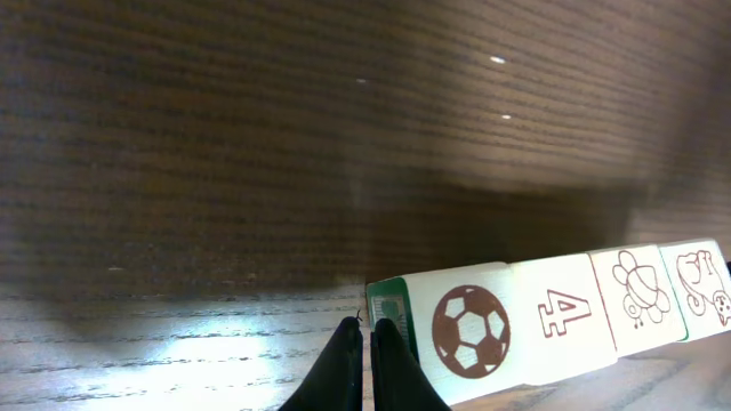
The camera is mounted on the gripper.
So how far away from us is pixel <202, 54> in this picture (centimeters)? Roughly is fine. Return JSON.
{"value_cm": 8}
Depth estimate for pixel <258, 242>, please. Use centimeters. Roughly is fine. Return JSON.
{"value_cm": 10}
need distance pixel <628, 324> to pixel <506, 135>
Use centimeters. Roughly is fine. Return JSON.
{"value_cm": 7}
